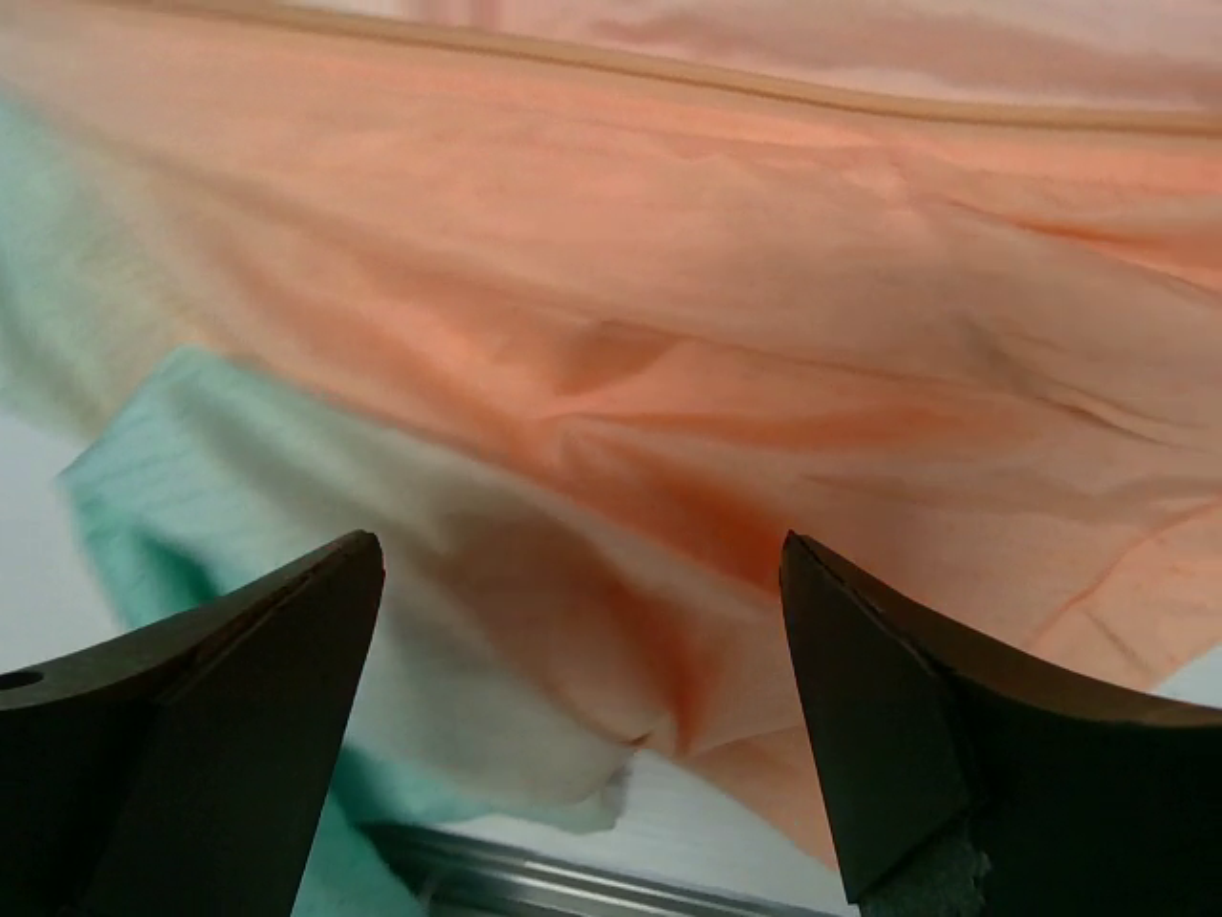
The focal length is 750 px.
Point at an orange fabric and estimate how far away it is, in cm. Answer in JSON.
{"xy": [728, 319], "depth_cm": 16.1}
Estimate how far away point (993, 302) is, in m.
0.151
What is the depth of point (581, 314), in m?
0.169
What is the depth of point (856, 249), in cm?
15.4
